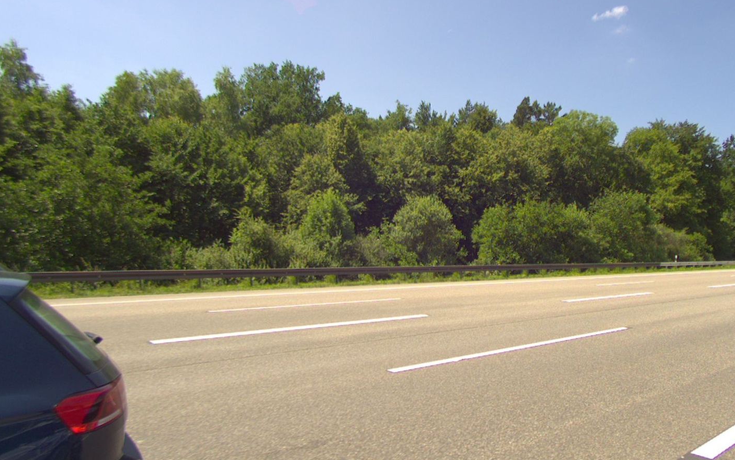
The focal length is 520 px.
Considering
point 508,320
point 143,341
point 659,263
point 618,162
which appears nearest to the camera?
point 143,341

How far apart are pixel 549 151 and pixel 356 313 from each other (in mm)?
51712

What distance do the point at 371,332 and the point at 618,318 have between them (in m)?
5.87

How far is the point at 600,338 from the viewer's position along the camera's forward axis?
28.3ft

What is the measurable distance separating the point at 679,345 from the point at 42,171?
24.8 metres

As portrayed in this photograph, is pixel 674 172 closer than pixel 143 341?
No

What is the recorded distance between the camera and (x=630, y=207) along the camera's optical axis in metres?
46.2

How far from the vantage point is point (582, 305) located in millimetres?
14118

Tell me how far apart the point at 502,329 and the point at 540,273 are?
24.0 m

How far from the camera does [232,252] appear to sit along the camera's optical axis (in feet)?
83.1

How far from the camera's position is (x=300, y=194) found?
38.6 m

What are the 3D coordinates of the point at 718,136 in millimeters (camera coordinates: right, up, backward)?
(54260, 13993, -76516)

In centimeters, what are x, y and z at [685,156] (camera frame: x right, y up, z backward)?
(4260, 947, -6647)

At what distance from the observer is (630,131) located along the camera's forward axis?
7582cm

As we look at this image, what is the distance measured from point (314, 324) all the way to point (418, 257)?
2186 cm

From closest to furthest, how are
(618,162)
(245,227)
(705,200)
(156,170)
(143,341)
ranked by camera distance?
(143,341)
(245,227)
(156,170)
(618,162)
(705,200)

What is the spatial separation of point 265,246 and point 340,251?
4.29 metres

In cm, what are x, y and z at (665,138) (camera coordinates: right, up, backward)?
(4436, 1306, -7419)

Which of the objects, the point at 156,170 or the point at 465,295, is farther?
the point at 156,170

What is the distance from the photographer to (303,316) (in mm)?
11665

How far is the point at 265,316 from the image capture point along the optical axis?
1169 centimetres

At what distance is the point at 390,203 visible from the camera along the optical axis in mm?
43006

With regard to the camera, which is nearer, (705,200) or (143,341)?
(143,341)
